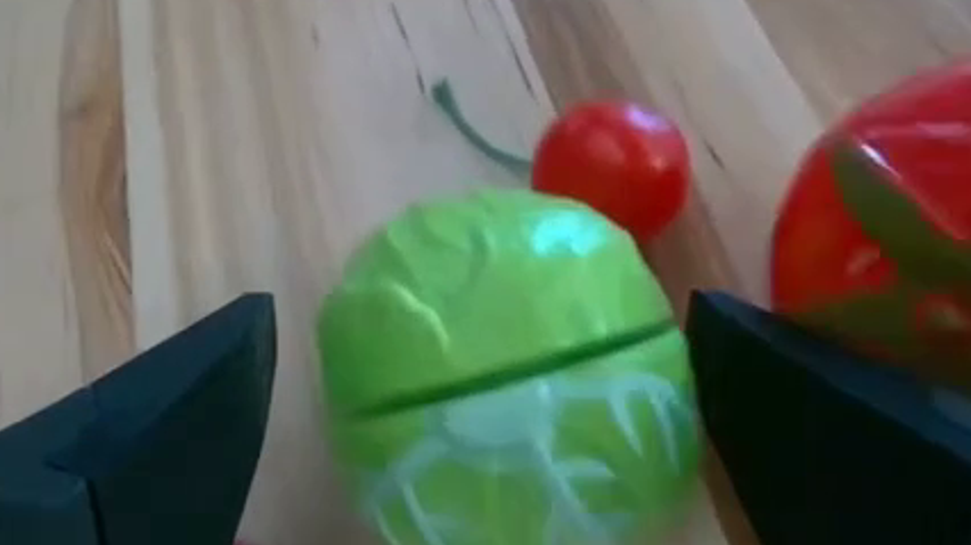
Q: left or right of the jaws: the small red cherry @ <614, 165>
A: Easy: right.
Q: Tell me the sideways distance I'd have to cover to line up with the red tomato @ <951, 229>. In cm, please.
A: That's 4.6 centimeters right.
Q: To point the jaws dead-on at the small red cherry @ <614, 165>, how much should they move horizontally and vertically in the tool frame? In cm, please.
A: Shift 2.0 centimeters right and 2.0 centimeters up.
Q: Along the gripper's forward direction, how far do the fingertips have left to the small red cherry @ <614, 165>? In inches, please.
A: Looks like 0.5 inches.
